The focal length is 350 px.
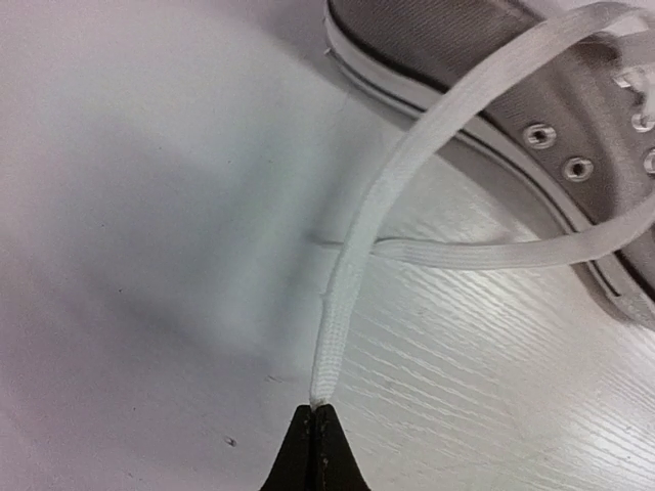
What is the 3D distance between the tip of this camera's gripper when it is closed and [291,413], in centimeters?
3.8

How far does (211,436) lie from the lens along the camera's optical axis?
12.5cm

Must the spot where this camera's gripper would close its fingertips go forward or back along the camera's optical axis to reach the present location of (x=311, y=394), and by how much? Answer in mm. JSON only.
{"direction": "forward", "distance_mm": 32}

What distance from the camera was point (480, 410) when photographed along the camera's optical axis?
0.125m

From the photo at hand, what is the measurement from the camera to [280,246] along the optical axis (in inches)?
4.98

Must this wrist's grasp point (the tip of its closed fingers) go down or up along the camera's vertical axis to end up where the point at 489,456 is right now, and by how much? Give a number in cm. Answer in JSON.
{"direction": "down", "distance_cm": 4.8}

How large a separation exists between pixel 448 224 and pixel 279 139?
7.2cm

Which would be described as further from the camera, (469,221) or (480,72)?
(469,221)

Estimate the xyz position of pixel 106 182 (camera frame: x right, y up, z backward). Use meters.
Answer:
(-0.089, 0.024, -0.127)

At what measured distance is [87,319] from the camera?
12.6cm

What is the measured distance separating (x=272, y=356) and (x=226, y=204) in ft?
0.196

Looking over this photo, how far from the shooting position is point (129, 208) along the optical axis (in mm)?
127

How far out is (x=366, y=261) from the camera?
0.414 ft

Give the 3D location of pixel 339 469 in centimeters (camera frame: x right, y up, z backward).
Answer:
(0.4, -4.8, -6.2)

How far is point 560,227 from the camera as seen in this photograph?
0.413 ft

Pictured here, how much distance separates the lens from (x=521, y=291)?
0.412 ft

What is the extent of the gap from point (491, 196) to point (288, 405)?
0.115 metres

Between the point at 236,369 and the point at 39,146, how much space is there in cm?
14.1

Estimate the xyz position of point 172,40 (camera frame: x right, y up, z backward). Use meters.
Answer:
(-0.065, 0.088, -0.128)

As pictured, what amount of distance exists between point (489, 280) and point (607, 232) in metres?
0.050

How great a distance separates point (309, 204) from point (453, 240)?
2.22 inches

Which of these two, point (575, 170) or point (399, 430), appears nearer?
point (575, 170)

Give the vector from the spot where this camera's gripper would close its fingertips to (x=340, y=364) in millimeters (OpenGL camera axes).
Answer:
(8, 5, -32)

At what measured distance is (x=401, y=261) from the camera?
126mm

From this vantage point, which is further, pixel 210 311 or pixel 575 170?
pixel 210 311
